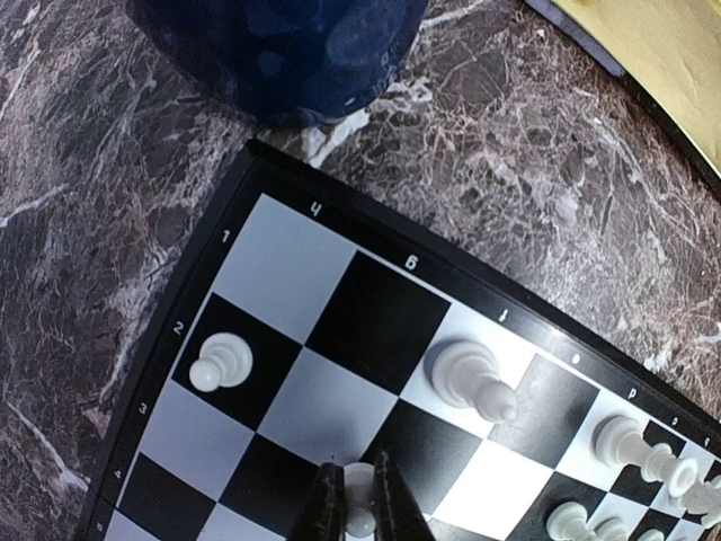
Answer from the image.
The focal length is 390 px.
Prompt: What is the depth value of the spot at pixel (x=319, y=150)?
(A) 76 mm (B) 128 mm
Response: (B) 128 mm

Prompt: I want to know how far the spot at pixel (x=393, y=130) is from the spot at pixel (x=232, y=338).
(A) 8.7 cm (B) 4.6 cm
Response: (A) 8.7 cm

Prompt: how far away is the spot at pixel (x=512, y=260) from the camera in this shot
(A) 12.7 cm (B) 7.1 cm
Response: (A) 12.7 cm

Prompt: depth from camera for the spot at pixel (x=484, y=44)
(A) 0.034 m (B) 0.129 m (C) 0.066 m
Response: (B) 0.129 m

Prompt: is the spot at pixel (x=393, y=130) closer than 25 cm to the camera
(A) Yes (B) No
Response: (A) Yes

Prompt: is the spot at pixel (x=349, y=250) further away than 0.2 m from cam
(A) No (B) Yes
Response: (A) No

